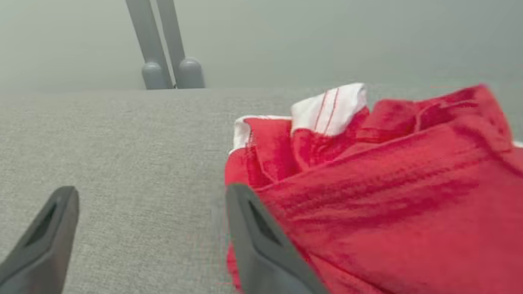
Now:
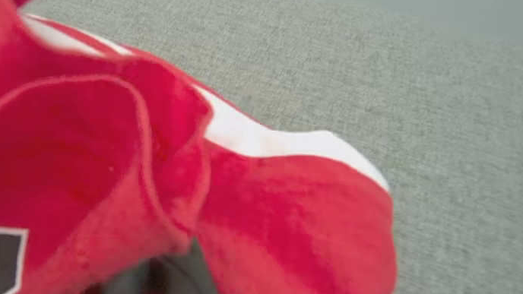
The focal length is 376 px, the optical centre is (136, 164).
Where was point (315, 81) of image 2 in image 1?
hidden
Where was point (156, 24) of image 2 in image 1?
hidden
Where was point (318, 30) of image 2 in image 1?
hidden
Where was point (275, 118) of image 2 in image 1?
hidden
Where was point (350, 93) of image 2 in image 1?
hidden
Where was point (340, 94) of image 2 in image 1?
hidden
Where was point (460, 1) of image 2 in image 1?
[491, 60]
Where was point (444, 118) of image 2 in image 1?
out of view
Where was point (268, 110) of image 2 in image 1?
hidden
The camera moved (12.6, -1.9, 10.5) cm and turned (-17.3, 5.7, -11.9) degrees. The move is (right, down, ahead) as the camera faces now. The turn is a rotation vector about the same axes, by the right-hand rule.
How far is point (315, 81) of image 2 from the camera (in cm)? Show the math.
In image 1: hidden, so can't triangulate
Depth ≈ 15.8 cm
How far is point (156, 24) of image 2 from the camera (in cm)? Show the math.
In image 1: hidden, so can't triangulate
Depth ≈ 17.9 cm
